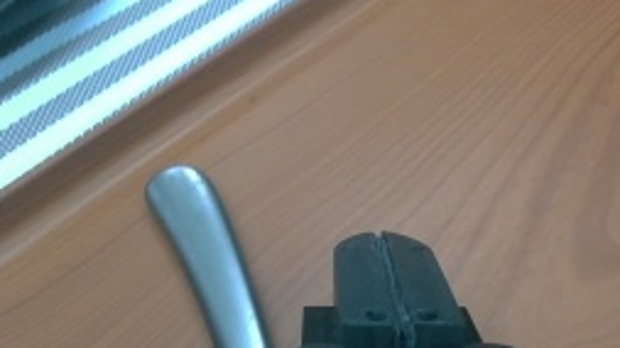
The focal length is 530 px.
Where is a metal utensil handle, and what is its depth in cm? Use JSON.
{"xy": [209, 265], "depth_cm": 13.4}
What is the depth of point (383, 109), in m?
0.167
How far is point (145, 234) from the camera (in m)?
0.145
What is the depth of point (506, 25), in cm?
18.6
